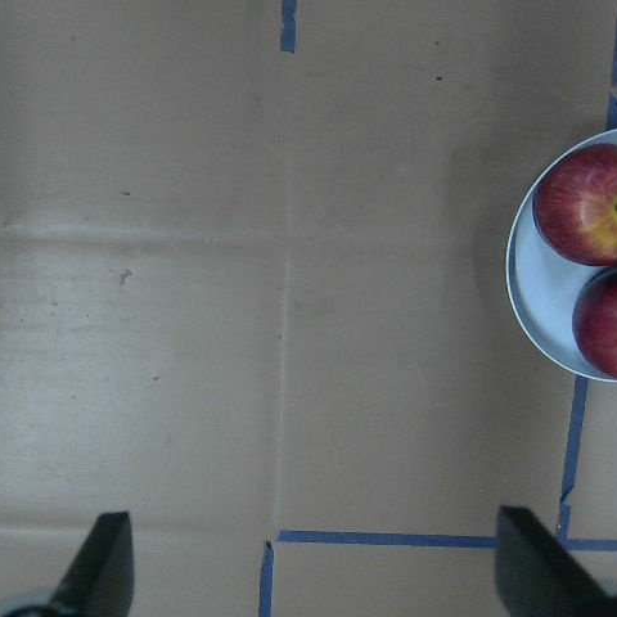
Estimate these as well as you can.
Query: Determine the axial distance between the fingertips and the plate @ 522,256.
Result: 285 mm.
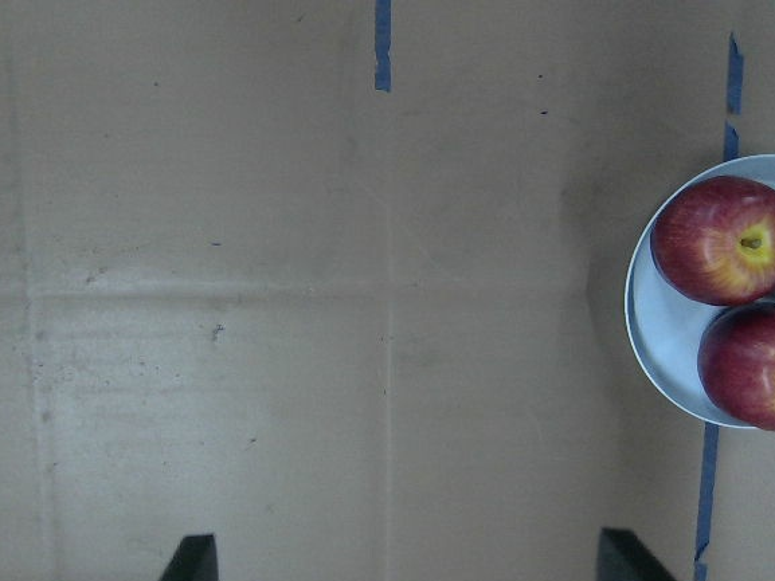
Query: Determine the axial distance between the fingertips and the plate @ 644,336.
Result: 272 mm.
